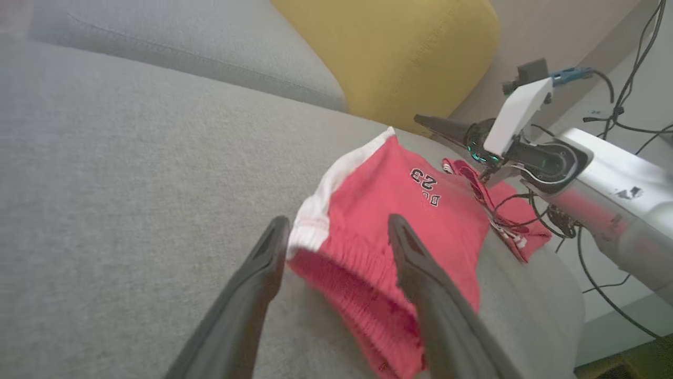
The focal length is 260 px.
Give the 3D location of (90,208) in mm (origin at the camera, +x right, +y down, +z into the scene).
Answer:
(-124, 4, 124)

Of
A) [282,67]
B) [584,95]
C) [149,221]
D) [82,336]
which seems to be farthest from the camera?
[584,95]

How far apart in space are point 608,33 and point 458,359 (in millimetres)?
876

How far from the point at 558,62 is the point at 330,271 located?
2.754 ft

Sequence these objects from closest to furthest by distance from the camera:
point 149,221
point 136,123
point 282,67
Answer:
point 149,221, point 136,123, point 282,67

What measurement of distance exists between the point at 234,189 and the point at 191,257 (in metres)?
0.06

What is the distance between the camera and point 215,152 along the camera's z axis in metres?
0.20

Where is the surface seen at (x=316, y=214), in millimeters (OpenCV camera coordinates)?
(-11, 7, 132)

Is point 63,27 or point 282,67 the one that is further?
point 282,67

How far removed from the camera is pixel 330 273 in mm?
126

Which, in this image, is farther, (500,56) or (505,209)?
(500,56)

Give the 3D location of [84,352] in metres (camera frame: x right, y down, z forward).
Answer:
(-0.095, 0.058, 0.091)

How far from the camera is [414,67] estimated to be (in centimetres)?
59.2

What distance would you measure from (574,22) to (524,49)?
11.4 cm

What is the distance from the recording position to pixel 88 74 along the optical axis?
192mm

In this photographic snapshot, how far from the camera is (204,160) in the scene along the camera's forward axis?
18.4cm

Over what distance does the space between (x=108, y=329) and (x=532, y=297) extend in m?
0.42

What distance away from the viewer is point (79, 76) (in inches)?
7.31

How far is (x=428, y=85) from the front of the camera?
25.11 inches

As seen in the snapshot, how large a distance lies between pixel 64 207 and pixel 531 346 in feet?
1.29

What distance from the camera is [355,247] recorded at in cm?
12.5

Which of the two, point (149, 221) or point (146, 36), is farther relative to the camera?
point (146, 36)

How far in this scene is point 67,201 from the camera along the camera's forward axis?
0.12 metres
